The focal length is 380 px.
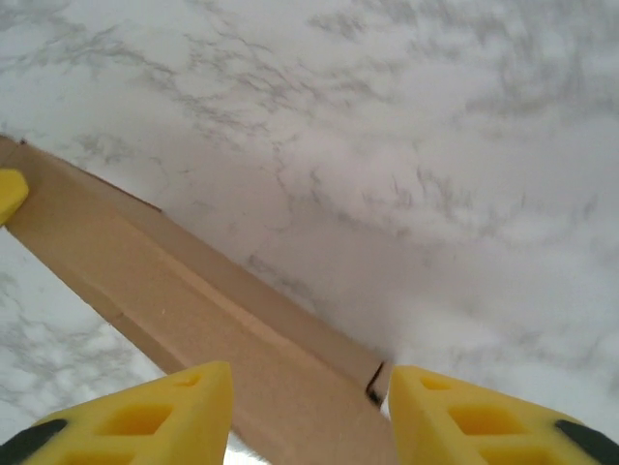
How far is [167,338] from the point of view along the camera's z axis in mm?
195

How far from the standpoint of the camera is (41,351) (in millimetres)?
400

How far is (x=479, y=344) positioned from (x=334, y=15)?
365 millimetres

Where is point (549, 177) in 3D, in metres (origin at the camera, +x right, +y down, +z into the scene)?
(0.209, -0.050, 0.328)

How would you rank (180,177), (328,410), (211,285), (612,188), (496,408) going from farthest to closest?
1. (180,177)
2. (612,188)
3. (211,285)
4. (328,410)
5. (496,408)

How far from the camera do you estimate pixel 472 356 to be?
309mm

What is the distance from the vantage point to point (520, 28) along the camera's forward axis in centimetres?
36.5

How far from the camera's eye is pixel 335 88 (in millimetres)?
395

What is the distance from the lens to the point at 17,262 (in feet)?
1.429

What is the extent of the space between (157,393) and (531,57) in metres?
0.420

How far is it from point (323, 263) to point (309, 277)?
18mm

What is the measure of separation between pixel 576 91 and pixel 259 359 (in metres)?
0.361

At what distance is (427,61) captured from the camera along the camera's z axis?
1.244 feet

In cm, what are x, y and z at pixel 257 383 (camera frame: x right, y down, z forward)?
(-2.4, 6.9, 17.9)

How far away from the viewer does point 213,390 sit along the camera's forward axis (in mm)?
78

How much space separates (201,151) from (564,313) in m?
0.373

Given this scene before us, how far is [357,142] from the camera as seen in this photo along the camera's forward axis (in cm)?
37.6

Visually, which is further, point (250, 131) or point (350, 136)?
point (250, 131)

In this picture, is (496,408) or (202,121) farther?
(202,121)

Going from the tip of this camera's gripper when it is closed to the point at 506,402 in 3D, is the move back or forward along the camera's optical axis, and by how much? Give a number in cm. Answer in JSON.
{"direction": "back", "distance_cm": 2.3}

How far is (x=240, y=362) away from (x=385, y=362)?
170mm

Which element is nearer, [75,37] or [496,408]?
[496,408]

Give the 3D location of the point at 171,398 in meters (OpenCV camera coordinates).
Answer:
(-0.026, 0.031, 0.073)

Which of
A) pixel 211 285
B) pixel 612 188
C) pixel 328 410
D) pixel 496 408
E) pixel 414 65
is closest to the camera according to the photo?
pixel 496 408

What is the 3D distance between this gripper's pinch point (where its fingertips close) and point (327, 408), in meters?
0.087

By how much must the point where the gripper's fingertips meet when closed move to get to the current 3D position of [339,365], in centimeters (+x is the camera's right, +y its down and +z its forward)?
(1.4, 2.6, 8.7)

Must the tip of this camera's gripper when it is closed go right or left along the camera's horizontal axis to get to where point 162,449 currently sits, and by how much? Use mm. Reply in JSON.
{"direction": "left", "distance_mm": 23}
